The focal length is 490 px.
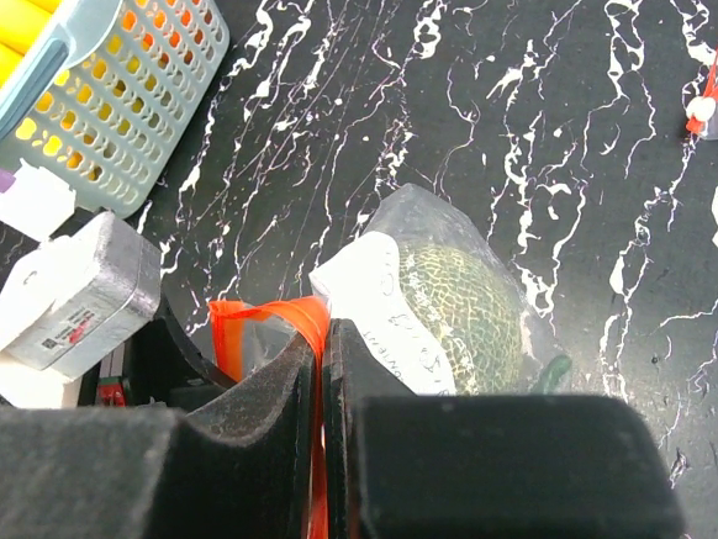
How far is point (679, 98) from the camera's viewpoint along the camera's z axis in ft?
1.203

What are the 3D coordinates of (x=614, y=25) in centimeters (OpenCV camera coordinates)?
(20.8, -19.9, 39.5)

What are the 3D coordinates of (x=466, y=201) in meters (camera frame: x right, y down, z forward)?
(0.085, -0.053, 0.384)

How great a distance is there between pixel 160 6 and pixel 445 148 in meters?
0.254

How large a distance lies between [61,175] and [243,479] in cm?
38.6

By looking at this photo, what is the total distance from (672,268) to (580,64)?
179 mm

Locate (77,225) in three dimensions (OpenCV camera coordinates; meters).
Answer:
(-0.094, -0.015, 0.159)

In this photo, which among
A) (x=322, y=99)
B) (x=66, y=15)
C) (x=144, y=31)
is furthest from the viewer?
(x=322, y=99)

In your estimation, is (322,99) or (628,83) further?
(322,99)

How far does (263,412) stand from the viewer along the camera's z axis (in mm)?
81

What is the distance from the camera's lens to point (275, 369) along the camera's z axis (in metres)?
0.103

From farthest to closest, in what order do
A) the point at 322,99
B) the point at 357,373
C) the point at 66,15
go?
the point at 322,99 → the point at 66,15 → the point at 357,373

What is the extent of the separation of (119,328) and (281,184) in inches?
11.57

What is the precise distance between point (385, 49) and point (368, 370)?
408 millimetres

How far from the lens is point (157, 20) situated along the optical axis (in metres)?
0.385

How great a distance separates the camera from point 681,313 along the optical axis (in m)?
0.326

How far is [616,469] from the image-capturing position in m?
0.035

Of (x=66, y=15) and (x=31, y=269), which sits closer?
(x=31, y=269)

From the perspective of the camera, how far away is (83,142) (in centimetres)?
36.3

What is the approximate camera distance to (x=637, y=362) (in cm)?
32.4

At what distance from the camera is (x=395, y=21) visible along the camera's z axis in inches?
17.67

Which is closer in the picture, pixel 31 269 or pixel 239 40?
pixel 31 269

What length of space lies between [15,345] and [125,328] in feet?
0.101
